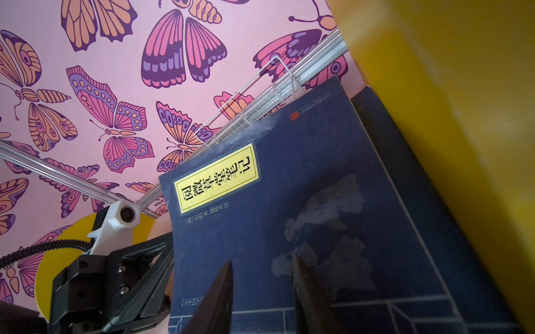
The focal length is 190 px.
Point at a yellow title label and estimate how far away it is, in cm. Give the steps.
Position in the image: (233, 172)
Edge pixels: (209, 164), (224, 194)
Span in the image = √((224 - 209)² + (194 - 164)²) = 34 px
Actual span ≈ 2.7 cm
Depth = focal length · actual span / span in the image = 190 · 2.7 / 34 = 15.1 cm
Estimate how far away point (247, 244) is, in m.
0.120
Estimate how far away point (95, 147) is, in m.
0.563
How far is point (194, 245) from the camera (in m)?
0.143
